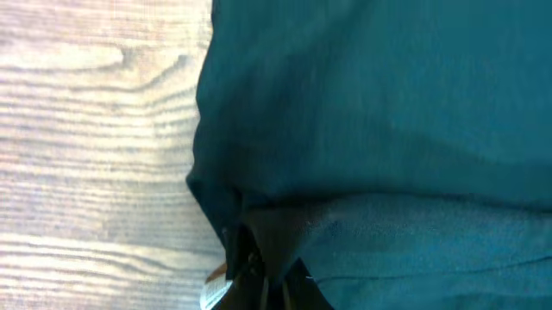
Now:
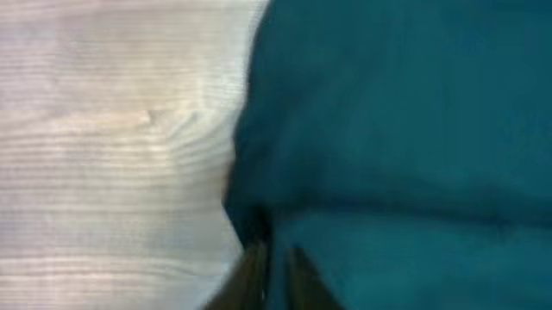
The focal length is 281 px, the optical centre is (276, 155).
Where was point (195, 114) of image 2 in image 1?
[181, 56]
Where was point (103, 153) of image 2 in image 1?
[58, 100]
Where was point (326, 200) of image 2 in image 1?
[351, 185]
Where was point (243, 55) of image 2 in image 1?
out of view
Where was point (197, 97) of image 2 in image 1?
[185, 33]
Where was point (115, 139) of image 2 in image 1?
[75, 82]
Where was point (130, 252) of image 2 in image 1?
[88, 233]
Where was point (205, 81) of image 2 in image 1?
[200, 11]
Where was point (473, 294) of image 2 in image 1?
out of view
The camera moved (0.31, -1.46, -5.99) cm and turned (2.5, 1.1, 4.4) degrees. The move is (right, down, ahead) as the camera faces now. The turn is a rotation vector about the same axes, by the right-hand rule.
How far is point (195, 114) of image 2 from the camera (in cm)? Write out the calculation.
In image 1: (181, 56)
Lens distortion: small
With the camera's turn undone = (181, 56) rotated by (-2.5, -1.1, -4.4) degrees = (169, 77)
Disparity in y = 77 - 114 = -37 px
Pixels from centre = 77 - 155 = -78 px
Depth = (focal length * move down - pixels from centre * move ahead) / disparity = (281 * (-1.46) - (-78) * (-5.99)) / (-37) = (-410.26 - 467.22) / (-37) = -877.48 / (-37) = 23.7 cm
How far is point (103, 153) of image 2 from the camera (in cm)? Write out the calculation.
In image 1: (58, 100)
Lens distortion: small
With the camera's turn undone = (58, 100) rotated by (-2.5, -1.1, -4.4) degrees = (47, 129)
Disparity in x = 47 - 103 = -56 px
Pixels from centre = 47 - 276 = -229 px
Depth = (focal length * move right - pixels from centre * move ahead) / disparity = (281 * 0.31 - (-229) * (-5.99)) / (-56) = (87.11 - 1371.71) / (-56) = -1284.6 / (-56) = 22.9 cm
